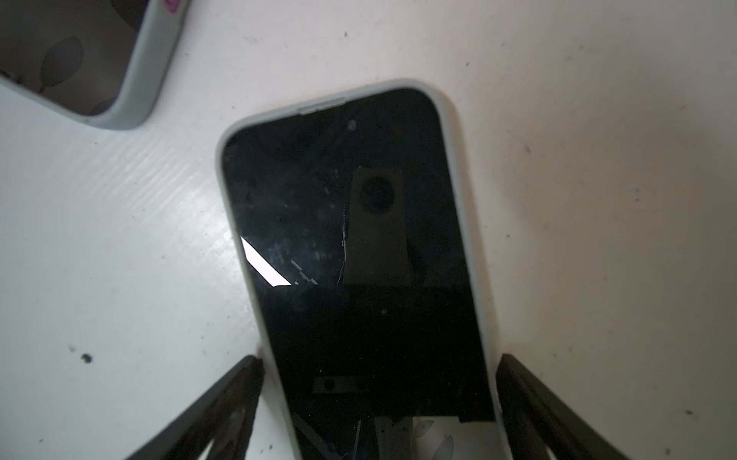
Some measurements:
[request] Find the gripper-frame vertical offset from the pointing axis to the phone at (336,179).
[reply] Up 0.062 meters.
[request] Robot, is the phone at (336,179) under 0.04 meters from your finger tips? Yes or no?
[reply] No.
